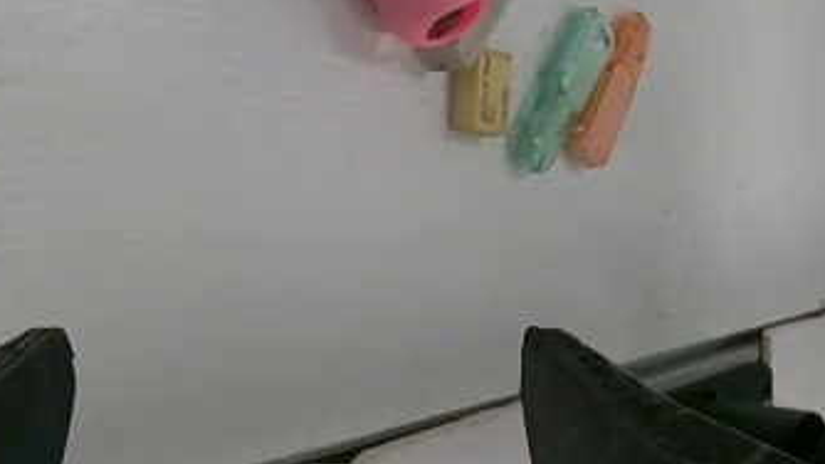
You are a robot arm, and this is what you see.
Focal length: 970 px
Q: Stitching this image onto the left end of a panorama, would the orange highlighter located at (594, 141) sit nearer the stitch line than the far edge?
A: yes
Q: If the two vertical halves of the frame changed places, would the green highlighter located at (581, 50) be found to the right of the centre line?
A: no
